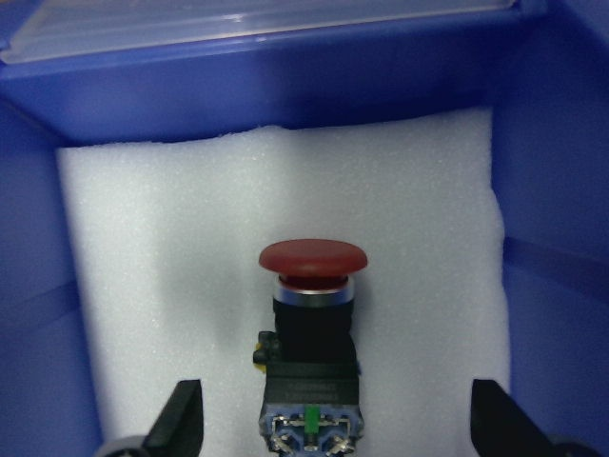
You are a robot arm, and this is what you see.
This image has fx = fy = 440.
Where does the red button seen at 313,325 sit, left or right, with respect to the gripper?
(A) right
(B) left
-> (B) left
